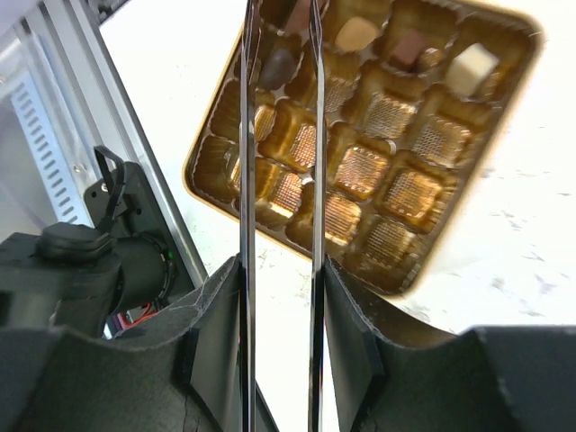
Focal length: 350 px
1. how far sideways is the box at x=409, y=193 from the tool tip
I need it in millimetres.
right 93 mm
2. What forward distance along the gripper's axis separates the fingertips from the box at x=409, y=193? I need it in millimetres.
99 mm
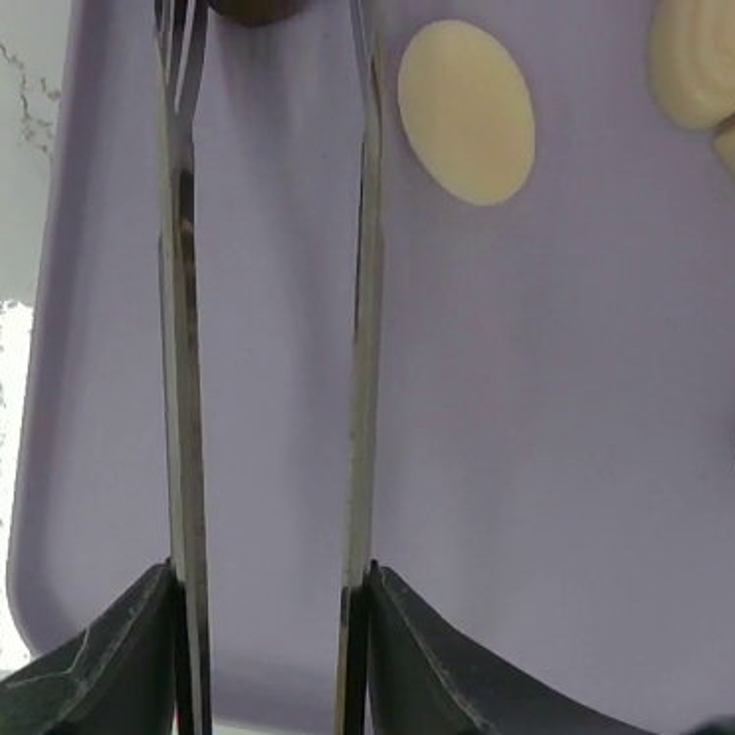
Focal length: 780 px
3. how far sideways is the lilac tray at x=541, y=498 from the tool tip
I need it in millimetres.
right 73 mm
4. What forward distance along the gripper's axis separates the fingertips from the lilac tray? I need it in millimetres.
50 mm
